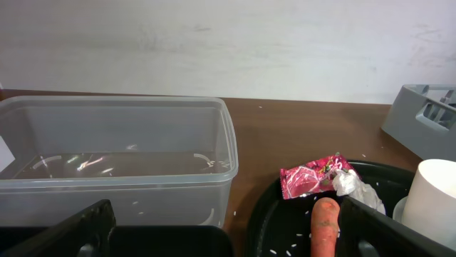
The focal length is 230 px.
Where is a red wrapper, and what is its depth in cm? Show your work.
Location: (306, 179)
Edges: (312, 161), (321, 191)
Size in the image = sqrt((321 - 312)^2 + (191 - 161)^2) = 31 px
Physical size ≈ 4.7 cm
Depth = focal length * physical size / size in the image = 230 * 4.7 / 31 = 34.9 cm
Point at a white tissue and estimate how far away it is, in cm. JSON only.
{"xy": [349, 185], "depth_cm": 31.9}
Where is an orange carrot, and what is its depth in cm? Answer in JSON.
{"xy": [325, 213], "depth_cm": 27.2}
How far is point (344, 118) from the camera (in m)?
0.563
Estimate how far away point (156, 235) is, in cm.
22.7
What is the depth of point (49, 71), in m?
0.582
